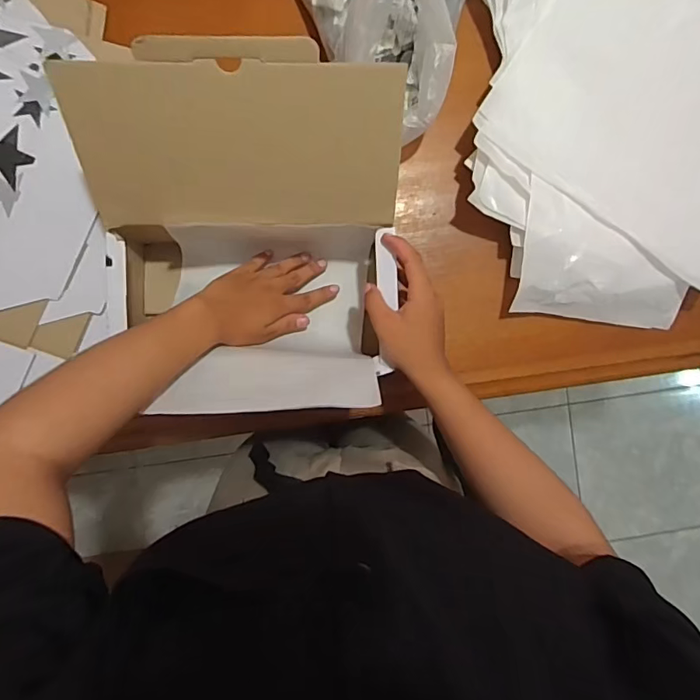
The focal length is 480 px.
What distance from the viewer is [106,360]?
37.9 cm

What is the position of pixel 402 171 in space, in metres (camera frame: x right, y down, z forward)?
(0.062, -0.212, 0.558)

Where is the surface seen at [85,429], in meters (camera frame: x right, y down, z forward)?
(-0.187, 0.055, 0.347)

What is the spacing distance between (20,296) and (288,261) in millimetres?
297

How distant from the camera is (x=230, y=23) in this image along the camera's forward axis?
560mm

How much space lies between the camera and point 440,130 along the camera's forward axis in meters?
0.568

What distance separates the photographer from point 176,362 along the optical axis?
1.416 ft

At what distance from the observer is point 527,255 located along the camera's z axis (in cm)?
53.0

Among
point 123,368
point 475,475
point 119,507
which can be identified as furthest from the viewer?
point 119,507

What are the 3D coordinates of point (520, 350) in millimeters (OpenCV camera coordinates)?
(206, 0, 587)

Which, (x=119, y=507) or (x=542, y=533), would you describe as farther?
(x=119, y=507)

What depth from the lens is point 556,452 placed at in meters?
1.383

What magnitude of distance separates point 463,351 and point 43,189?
0.501 meters

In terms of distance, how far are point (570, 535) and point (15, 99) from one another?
67.3cm

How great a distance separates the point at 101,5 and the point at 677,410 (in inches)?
63.09

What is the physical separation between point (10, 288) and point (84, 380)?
0.258 m

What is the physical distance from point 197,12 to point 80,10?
0.423 feet

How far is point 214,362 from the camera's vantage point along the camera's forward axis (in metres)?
0.476

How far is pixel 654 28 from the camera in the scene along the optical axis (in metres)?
0.539

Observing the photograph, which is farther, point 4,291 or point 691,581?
point 691,581

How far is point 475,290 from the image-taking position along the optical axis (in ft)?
1.905

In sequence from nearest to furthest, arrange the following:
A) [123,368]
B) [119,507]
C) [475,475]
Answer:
[123,368] → [475,475] → [119,507]

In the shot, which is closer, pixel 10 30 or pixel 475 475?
pixel 475 475
